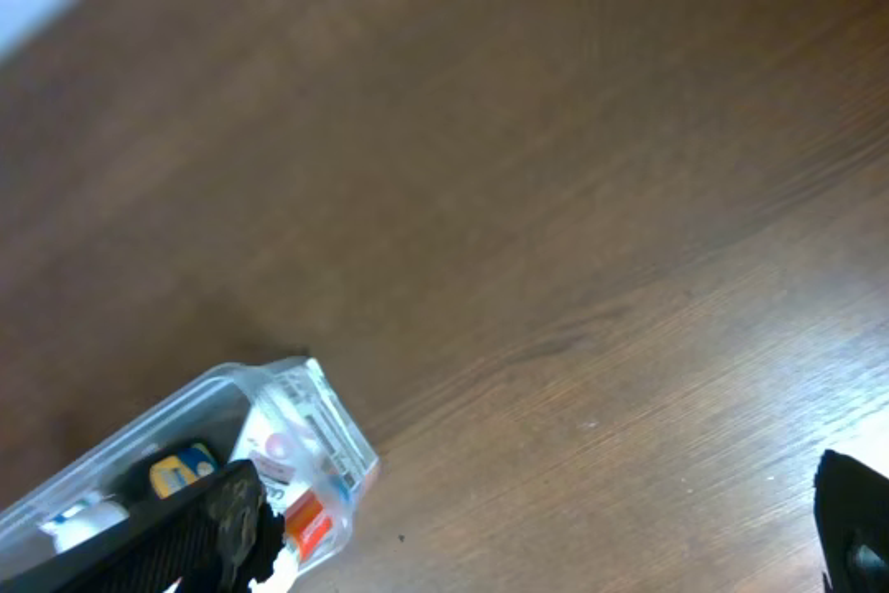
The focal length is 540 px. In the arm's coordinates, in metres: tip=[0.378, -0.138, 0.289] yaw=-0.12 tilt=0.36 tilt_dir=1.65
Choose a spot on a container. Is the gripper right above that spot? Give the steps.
Container: pixel (277, 396)
Spot straight below the gripper: (551, 314)
Error right in the picture ≈ -0.164 m
Error up in the picture ≈ -0.043 m
Picture right, in the arm's axes = (cos(yaw), sin(yaw)) = (cos(-0.12), sin(-0.12)) = (0.993, -0.120)
Picture up, in the arm's axes = (-sin(yaw), cos(yaw)) = (0.120, 0.993)
Move = error right * picture right + error up * picture up = -0.164 * (0.993, -0.120) + (-0.043) * (0.120, 0.993) = (-0.168, -0.023) m
Target = tip + move = (0.378, -0.138) + (-0.168, -0.023) = (0.210, -0.161) m
Distance to move = sqrt((-0.168)^2 + (-0.023)^2) = 0.170 m
Lined up (within 0.02 m)? 0.170 >= 0.02, so no
